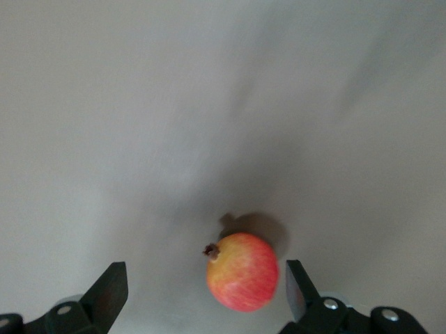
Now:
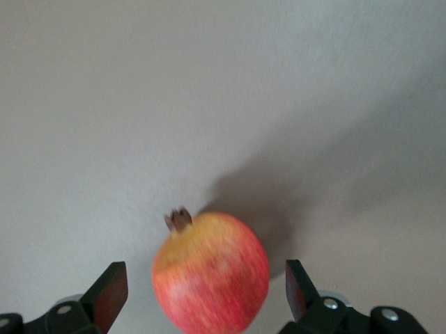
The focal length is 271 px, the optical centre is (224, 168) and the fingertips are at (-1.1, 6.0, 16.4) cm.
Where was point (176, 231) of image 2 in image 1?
[212, 260]
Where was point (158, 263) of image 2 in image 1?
[209, 281]
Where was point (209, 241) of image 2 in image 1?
[234, 262]
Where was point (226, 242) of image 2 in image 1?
[244, 259]
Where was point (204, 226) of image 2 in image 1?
[228, 253]
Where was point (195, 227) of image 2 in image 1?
[223, 255]
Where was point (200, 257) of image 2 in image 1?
[232, 274]
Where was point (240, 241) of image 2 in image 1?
[252, 255]
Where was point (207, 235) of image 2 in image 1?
[232, 259]
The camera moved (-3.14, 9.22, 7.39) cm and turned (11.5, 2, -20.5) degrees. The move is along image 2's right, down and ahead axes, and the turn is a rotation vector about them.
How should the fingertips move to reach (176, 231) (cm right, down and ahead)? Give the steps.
Match in image 1: (212, 260)
Lens distortion: small
Corrected for the turn = (212, 260) rotated by (-11.5, -2, 20.5) degrees = (156, 312)
Disparity in y = 312 − 231 = 81 px
Pixels from centre = 312 − 168 = 144 px
Depth = (focal length × move down − pixels from centre × move ahead) ÷ disparity = (271 × 9.22 − 144 × 7.39) ÷ 81 = (2498.62 − 1064.16) ÷ 81 = 1434.46 ÷ 81 = 17.7 cm
Right of the camera = (x − centre x) × depth ÷ focal length = (176 − 224) × 17.7 ÷ 271 = -3.1 cm
Down from the camera = (y − centre y) × depth ÷ focal length = (231 − 168) × 17.7 ÷ 271 = 4.1 cm
From the fingertips = (right, down, depth) − fingertips = (-3.1, 4.1, 17.7) − (-1.1, 6.0, 16.4) = (-2.0, -1.9, 1.3) cm
Between the fingers? no
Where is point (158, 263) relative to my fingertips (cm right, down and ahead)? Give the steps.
Match in image 1: (209, 281)
Lens distortion: small
Corrected for the turn = (209, 281) rotated by (-11.5, -2, 20.5) degrees = (144, 335)
Disparity in y = 335 − 263 = 72 px
Pixels from centre = 335 − 168 = 167 px
Depth = (focal length × move down − pixels from centre × move ahead) ÷ disparity = (271 × 9.22 − 167 × 7.39) ÷ 72 = (2498.62 − 1234.13) ÷ 72 = 1264.49 ÷ 72 = 17.6 cm
Right of the camera = (x − centre x) × depth ÷ focal length = (158 − 224) × 17.6 ÷ 271 = -4.3 cm
Down from the camera = (y − centre y) × depth ÷ focal length = (263 − 168) × 17.6 ÷ 271 = 6.2 cm
From the fingertips = (right, down, depth) − fingertips = (-4.3, 6.2, 17.6) − (-1.1, 6.0, 16.4) = (-3.2, 0.2, 1.2) cm
Between the fingers? maybe
